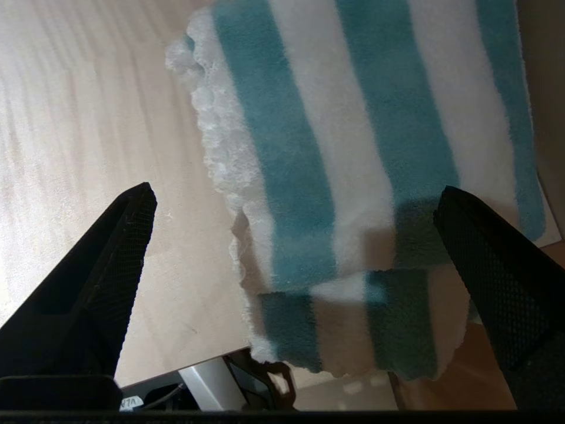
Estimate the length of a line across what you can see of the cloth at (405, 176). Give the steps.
Physical span ≈ 14.9 cm
Edges: (227, 204), (534, 157)
Apparent span = sqrt((534 - 227)^2 + (204 - 157)^2) = 311 px
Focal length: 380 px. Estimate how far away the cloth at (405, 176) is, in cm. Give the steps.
Distance from the camera = focal length * physical span / apparent span = 380 * 14.9 / 311 = 18.2 cm
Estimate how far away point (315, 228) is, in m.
0.174
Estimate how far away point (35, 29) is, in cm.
24.5
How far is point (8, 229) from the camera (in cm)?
23.4
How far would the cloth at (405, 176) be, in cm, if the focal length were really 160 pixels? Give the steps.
Distance from the camera = focal length * physical span / apparent span = 160 * 14.9 / 311 = 7.7 cm
